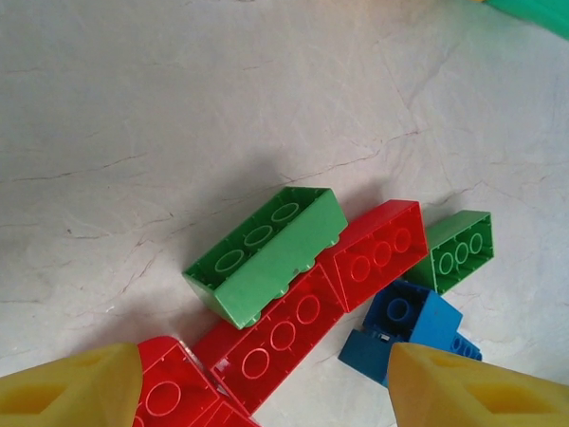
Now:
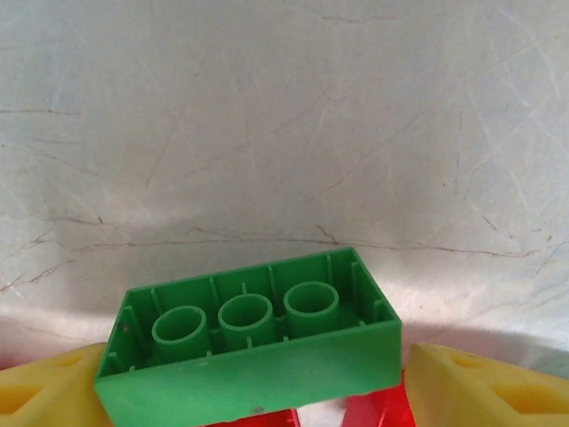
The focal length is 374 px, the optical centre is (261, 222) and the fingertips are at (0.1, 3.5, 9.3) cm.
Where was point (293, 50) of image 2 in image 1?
[237, 88]
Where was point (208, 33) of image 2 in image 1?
[197, 92]
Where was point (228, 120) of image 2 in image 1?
[219, 131]
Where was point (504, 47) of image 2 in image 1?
[318, 60]
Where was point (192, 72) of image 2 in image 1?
[195, 113]
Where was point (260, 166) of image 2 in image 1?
[242, 150]
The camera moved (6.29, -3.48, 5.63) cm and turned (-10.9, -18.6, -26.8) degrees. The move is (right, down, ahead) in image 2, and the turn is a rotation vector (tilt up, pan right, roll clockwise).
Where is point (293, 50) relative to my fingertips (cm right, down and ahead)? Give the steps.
In image 1: (237, 88)
Lens distortion: small
Without the rotation = (237, 88) rotated by (10.9, 18.6, 26.8) degrees = (454, 26)
Parallax in x = 454 − 293 = 161 px
Pixels from centre = 454 − 261 = 193 px
Depth = (focal length × move right − pixels from centre × move ahead) / parallax = (374 × 6.29 − 193 × 5.63) / 161 = (2352.46 − 1086.59) / 161 = 1265.87 / 161 = 7.9 cm
Right of the camera = (x − centre x) × depth / focal length = (293 − 261) × 7.9 / 374 = 0.7 cm
Down from the camera = (y − centre y) × depth / focal length = (50 − 222) × 7.9 / 374 = -3.6 cm
From the fingertips = (right, down, depth) − fingertips = (0.7, -3.6, 7.9) − (0.1, 3.5, 9.3) = (0.6, -7.1, -1.4) cm
Between the fingers? no
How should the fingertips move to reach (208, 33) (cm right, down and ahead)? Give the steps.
In image 1: (197, 92)
Lens distortion: small
Without the rotation = (197, 92) rotated by (10.9, 18.6, 26.8) degrees = (407, 16)
Parallax in x = 407 − 208 = 199 px
Pixels from centre = 407 − 261 = 146 px
Depth = (focal length × move right − pixels from centre × move ahead) / parallax = (374 × 6.29 − 146 × 5.63) / 199 = (2352.46 − 821.98) / 199 = 1530.48 / 199 = 7.7 cm
Right of the camera = (x − centre x) × depth / focal length = (208 − 261) × 7.7 / 374 = -1.1 cm
Down from the camera = (y − centre y) × depth / focal length = (33 − 222) × 7.7 / 374 = -3.9 cm
From the fingertips = (right, down, depth) − fingertips = (-1.1, -3.9, 7.7) − (0.1, 3.5, 9.3) = (-1.2, -7.4, -1.6) cm
Between the fingers? no
